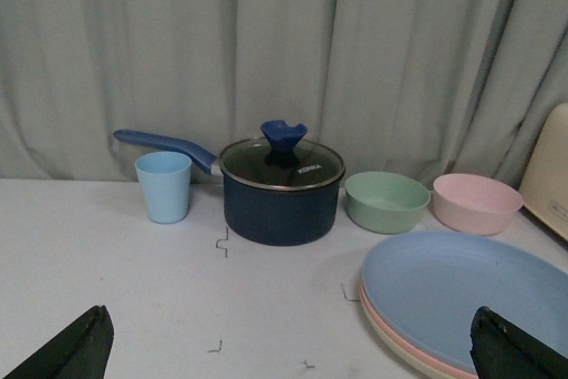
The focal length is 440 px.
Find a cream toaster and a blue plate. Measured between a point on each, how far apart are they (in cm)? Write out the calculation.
Cream toaster: at (558, 185), depth ≈ 60.3 cm
Blue plate: at (427, 282), depth ≈ 50.8 cm
Difference across the image ≈ 25.1 cm
Depth difference = 60.3 − 50.8 = 9.5 cm
Total distance = √(difference across the image² + depth difference²) = √(25.1² + 9.5²) = 26.8 cm
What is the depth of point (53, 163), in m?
0.71
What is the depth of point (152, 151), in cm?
68.4
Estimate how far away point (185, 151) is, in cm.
63.0
